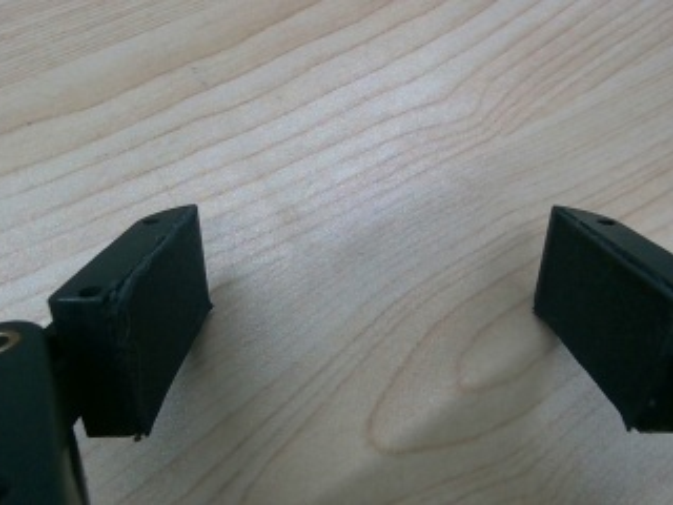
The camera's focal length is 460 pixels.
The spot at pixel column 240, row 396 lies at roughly 95mm from the camera.
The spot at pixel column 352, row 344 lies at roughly 99mm from the camera.
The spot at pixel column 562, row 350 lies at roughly 99mm from the camera.
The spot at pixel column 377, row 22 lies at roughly 138mm from the camera.
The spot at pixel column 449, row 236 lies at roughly 110mm from the camera.
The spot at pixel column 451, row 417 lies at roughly 93mm from the camera.
